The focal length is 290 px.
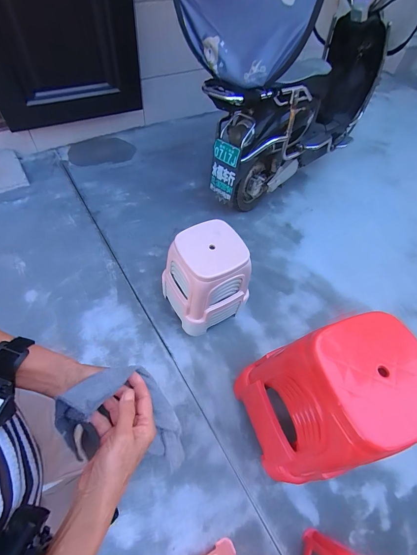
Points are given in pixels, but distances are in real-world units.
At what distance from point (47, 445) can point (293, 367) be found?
605 mm

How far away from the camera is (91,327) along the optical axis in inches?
51.15

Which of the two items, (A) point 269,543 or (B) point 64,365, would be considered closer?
(B) point 64,365

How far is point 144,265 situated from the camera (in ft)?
4.846

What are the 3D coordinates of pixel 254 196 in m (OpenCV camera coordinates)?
(0.264, -0.466, 1.631)

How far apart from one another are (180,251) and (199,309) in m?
0.252

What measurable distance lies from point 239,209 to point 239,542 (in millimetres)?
1575

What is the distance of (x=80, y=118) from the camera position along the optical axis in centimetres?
185.1

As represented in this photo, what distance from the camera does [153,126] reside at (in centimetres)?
201.6

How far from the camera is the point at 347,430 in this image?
66.5cm

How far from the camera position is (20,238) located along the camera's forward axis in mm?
1541

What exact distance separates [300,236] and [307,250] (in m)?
0.103

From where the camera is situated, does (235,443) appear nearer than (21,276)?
Yes

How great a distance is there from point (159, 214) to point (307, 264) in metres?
0.929

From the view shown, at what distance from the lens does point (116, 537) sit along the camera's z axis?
3.081 feet

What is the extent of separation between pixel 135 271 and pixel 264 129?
94.6 centimetres

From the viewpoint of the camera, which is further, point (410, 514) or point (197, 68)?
point (197, 68)

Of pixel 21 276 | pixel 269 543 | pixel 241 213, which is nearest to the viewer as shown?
pixel 269 543

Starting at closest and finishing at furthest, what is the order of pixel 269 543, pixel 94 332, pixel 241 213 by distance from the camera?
pixel 269 543
pixel 94 332
pixel 241 213

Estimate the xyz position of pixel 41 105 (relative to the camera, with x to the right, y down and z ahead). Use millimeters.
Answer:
(-986, -1015, 1671)

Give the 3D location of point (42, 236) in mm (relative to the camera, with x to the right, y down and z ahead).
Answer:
(-910, -224, 1559)

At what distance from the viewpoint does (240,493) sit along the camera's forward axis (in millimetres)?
1024

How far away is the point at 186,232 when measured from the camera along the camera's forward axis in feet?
3.742
